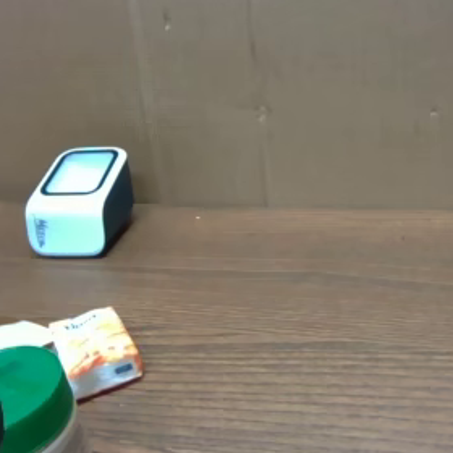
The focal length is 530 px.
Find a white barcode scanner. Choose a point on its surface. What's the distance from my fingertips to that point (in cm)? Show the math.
Where the fingertips would meet: pixel (269, 416), depth ~ 9.5 cm
White barcode scanner: pixel (83, 199), depth ~ 55.2 cm
Ahead = object depth - fingertip depth = 55.2 - 9.5 = 45.7 cm
Right of the fingertips ~ -19.7 cm
Down from the fingertips ~ -6.0 cm
Straight-line distance = sqrt(ahead**2 + right**2 + down**2) = sqrt(45.7**2 + (-19.7)**2 + (-6.0)**2) = 50.1 cm
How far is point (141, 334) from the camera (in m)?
0.43
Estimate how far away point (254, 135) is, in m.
0.63
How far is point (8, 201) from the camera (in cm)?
75.4
